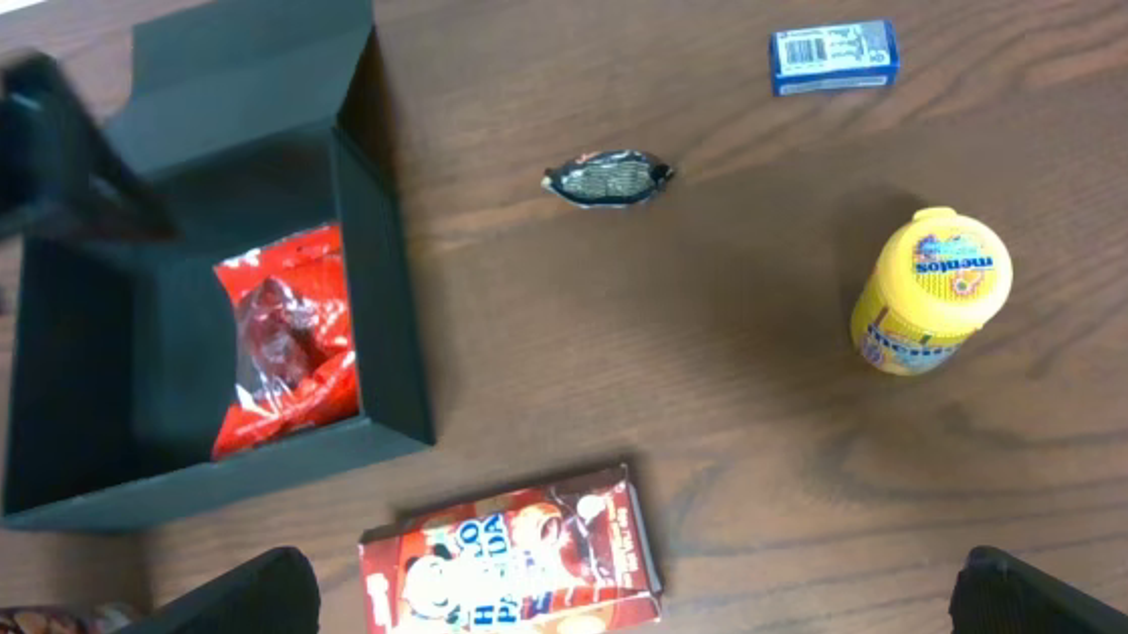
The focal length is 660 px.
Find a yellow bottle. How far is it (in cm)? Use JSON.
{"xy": [935, 293], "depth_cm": 28.7}
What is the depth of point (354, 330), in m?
0.33
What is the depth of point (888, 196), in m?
0.40
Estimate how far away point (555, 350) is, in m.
0.40
